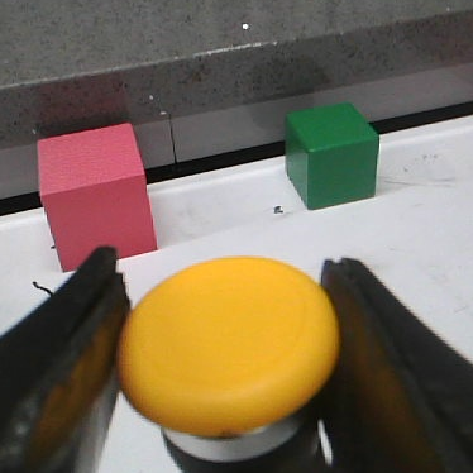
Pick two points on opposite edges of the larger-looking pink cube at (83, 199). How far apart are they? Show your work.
True span: about 5.7 cm
Edge pixels: (44, 207), (146, 187)
Span in pixels = sqrt((146 - 44)^2 + (207 - 187)^2) = 104 px
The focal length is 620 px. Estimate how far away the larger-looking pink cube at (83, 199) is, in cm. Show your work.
Distance = focal length * true span / span in pixels = 620 * 5.7 / 104 = 34.0 cm
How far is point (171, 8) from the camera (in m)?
0.473
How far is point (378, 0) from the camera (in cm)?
46.2
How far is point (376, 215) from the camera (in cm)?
40.3
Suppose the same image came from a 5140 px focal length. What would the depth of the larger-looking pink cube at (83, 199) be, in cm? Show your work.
Distance = focal length * true span / span in pixels = 5140 * 5.7 / 104 = 281.7 cm
